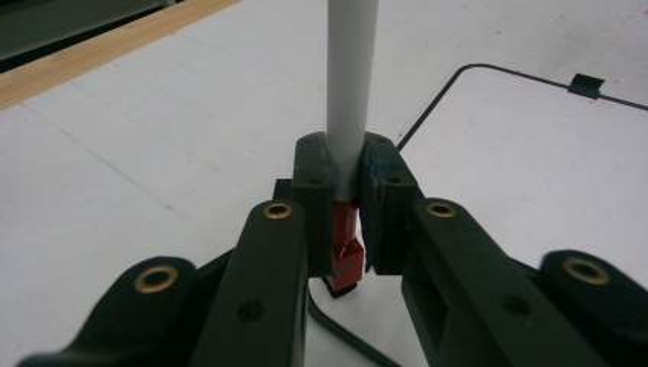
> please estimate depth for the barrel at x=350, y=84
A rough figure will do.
Somewhere near 3 in.
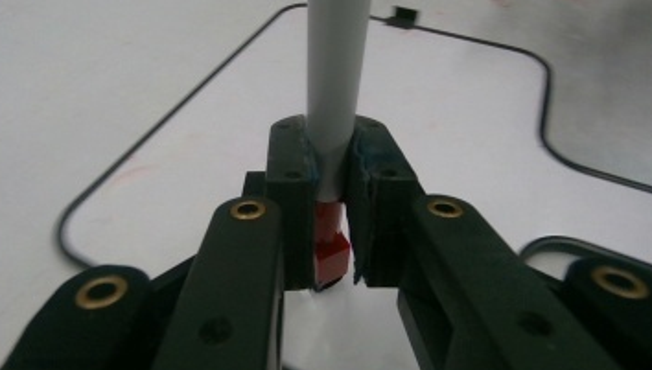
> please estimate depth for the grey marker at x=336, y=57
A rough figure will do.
Somewhere near 3 in.
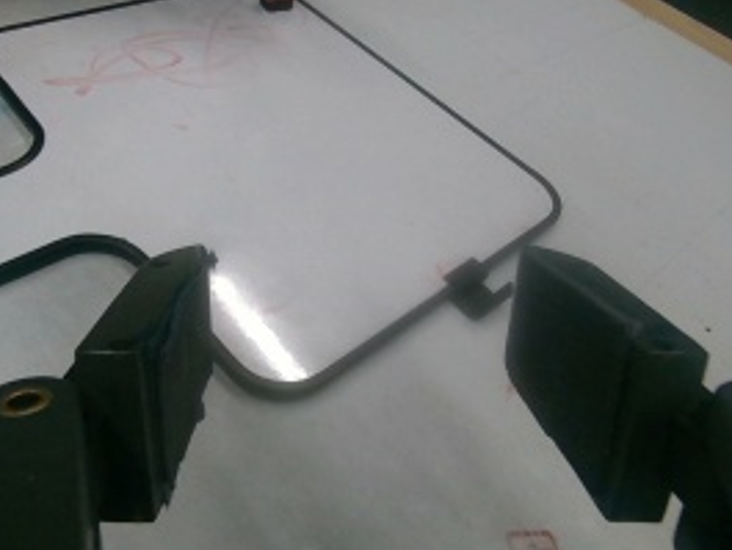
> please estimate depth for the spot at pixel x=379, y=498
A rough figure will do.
Somewhere near 6 in.
